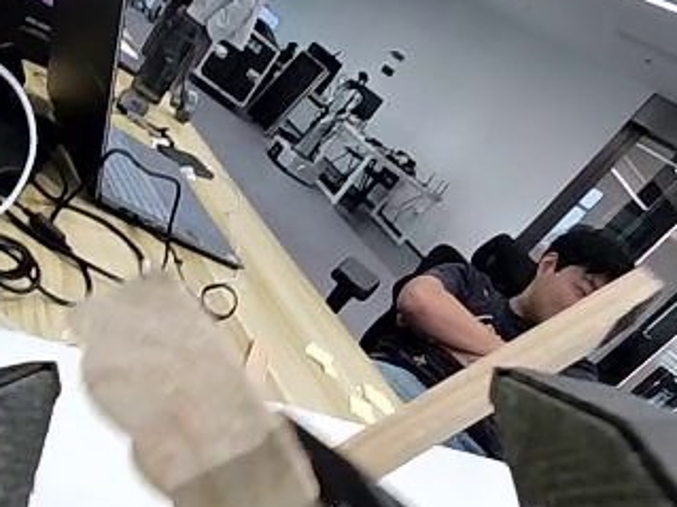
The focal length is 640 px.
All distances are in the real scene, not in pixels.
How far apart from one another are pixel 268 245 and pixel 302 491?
1.042 meters

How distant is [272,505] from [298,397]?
591mm

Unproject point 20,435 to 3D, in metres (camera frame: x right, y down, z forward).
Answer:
(-0.043, 0.024, 0.081)

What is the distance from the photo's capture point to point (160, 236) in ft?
2.656

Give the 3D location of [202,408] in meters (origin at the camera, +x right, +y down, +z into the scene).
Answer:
(-0.025, 0.028, 0.114)

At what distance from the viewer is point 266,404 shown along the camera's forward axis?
0.389 ft

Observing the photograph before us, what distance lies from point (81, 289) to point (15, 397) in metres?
0.530

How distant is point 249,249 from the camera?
104.6 centimetres

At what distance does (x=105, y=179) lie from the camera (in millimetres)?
809

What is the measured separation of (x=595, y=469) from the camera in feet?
0.232

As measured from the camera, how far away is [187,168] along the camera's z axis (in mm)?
1191

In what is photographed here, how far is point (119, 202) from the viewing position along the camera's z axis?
781 millimetres

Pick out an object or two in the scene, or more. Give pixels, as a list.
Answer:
- longer bar (514, 359)

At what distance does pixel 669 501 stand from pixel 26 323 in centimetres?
49.2

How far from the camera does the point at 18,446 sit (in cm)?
8.0
